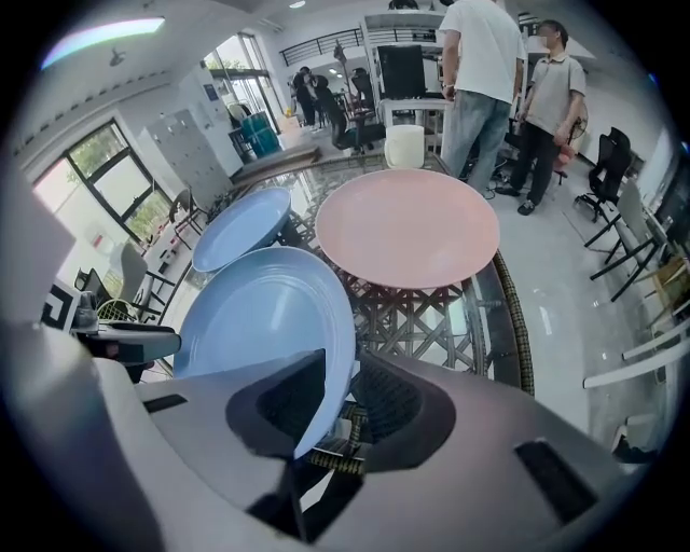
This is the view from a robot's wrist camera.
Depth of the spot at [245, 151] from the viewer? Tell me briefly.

The spot at [245, 151] sits about 302.8 cm away.

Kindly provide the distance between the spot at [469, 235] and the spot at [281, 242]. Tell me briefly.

My estimate is 30.2 cm.

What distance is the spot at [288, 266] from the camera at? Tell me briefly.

Depth: 16.1 cm.

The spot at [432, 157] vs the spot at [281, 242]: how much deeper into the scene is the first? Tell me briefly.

5.6 cm, approximately.

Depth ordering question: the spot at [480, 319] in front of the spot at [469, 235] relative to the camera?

Yes

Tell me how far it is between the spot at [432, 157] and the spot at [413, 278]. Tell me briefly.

approx 39.9 cm

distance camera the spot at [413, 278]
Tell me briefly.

About 16.1 cm.

